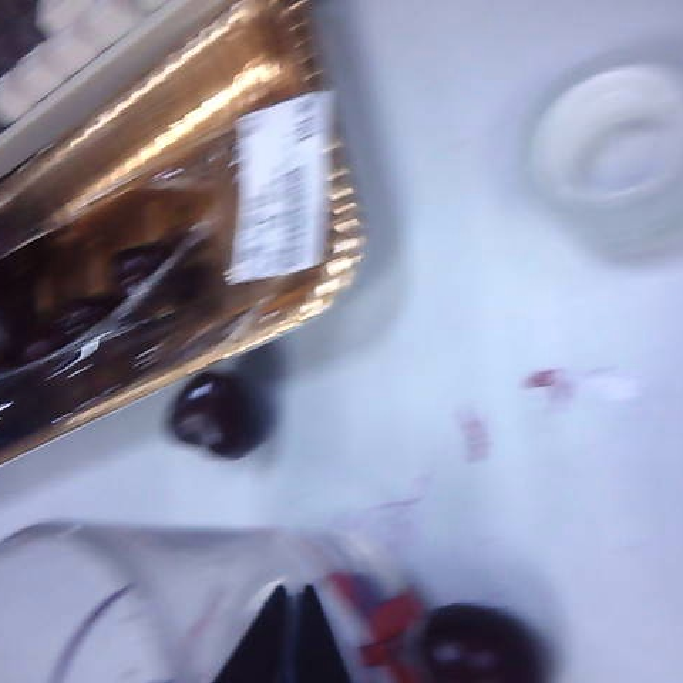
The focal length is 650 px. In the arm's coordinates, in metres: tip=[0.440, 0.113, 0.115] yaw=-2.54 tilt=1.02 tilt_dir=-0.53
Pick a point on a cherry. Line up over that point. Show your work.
Cherry: pixel (481, 648)
Going straight down, the gripper lands at: (513, 583)
Offset right in the picture ≈ 0.000 m
Offset up in the picture ≈ -0.013 m
Picture right, in the arm's axes = (cos(yaw), sin(yaw)) = (cos(-2.54), sin(-2.54)) = (-0.824, -0.566)
Picture up, in the arm's axes = (-sin(yaw), cos(yaw)) = (0.566, -0.824)
Move = offset right × picture right + offset up × picture up = 0.000 × (-0.824, -0.566) + (-0.013) × (0.566, -0.824) = (-0.007, 0.011) m
Goal = tip + move = (0.440, 0.113) + (-0.007, 0.011) = (0.433, 0.124) m
Distance to move = √((-0.007)² + 0.011²) = 0.013 m
Lined up already (within 0.02 m)? 0.013 < 0.02, so yes
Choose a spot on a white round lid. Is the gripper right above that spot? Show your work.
White round lid: pixel (631, 150)
Going straight down, the gripper lands at: (513, 583)
Offset right in the picture ≈ 0.041 m
Offset up in the picture ≈ 0.107 m
Picture right, in the arm's axes = (cos(yaw), sin(yaw)) = (cos(-2.54), sin(-2.54)) = (-0.824, -0.566)
Picture up, in the arm's axes = (-sin(yaw), cos(yaw)) = (0.566, -0.824)
Move = offset right × picture right + offset up × picture up = 0.041 × (-0.824, -0.566) + 0.107 × (0.566, -0.824) = (0.027, -0.111) m
Goal = tip + move = (0.440, 0.113) + (0.027, -0.111) = (0.467, 0.002) m
Distance to move = √(0.027² + (-0.111)²) = 0.114 m
Lined up (within 0.02 m)? 0.114 ≥ 0.02, so no
